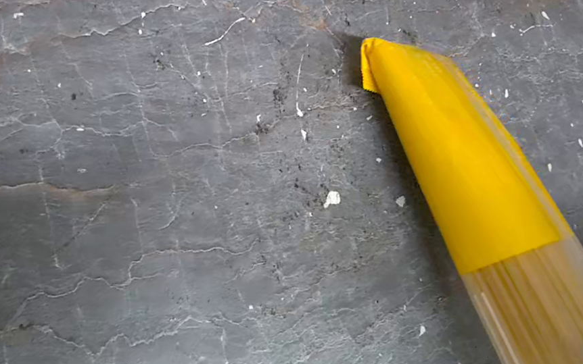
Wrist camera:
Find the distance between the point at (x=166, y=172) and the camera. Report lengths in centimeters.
22.0 centimeters
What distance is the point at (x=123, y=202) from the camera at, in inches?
8.1 inches
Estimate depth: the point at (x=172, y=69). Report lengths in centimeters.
23.4 centimeters
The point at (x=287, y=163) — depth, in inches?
10.3 inches
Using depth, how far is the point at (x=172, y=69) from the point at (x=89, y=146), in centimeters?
6.1 centimeters
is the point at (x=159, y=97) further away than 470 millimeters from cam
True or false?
false
